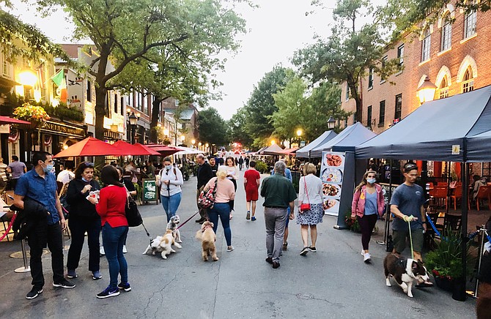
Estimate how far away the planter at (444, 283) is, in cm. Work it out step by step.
Opposite edges: (435, 283), (452, 283)
True size: about 25.4 cm
Size in pixels = 452 - 435 = 17 px
Focal length: about 350 px
Depth = focal length * true size / size in pixels = 350 * 25.4 / 17 = 522.9 cm
